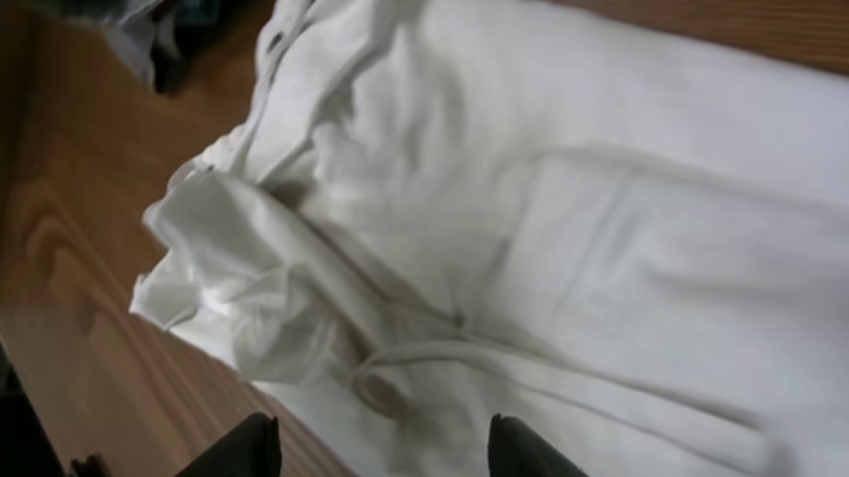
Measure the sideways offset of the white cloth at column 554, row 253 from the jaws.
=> Right 6.5 centimeters.
